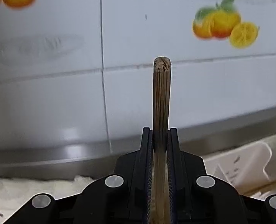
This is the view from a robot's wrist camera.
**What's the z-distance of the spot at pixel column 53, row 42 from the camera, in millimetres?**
216

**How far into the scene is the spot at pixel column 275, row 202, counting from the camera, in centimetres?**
6.4

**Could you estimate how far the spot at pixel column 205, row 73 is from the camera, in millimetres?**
289

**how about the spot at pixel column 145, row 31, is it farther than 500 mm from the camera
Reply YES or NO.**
NO

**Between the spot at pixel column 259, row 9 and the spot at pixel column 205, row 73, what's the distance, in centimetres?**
10.9

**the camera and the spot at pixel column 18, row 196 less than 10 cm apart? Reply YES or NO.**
NO

